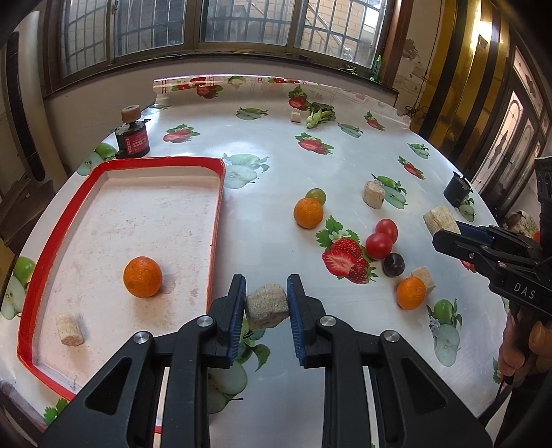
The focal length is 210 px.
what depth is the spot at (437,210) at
~14.3 centimeters.
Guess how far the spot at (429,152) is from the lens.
~50.1 centimeters.
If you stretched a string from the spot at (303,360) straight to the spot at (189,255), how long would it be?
~16.2 centimeters.
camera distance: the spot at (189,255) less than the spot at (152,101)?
Yes.
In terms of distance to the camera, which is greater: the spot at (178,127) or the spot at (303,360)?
The spot at (178,127).
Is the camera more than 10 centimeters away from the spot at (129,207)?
Yes.
